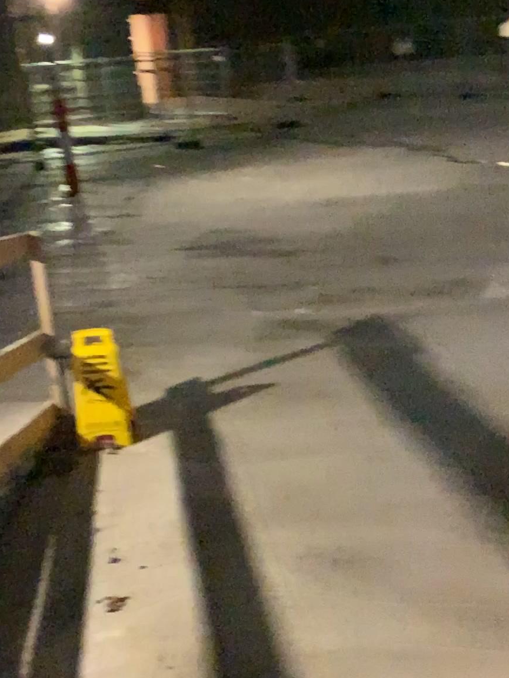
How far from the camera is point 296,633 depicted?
3390 mm

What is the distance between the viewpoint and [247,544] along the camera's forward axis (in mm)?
3993

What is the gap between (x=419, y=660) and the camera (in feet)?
10.4

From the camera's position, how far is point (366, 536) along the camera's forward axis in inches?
156

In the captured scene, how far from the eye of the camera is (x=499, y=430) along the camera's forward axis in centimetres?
476

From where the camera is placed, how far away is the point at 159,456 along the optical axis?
4847mm

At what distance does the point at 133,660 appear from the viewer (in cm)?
333
